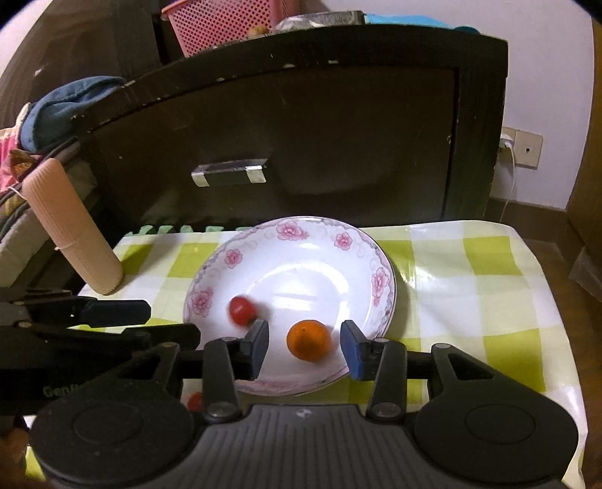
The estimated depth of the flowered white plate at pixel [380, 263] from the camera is 23.4 cm.
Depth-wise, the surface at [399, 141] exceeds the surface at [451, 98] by 4.6 cm.
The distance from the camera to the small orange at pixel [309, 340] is 20.0 cm.
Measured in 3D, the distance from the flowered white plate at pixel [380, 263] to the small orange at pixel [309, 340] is 9.0 cm.
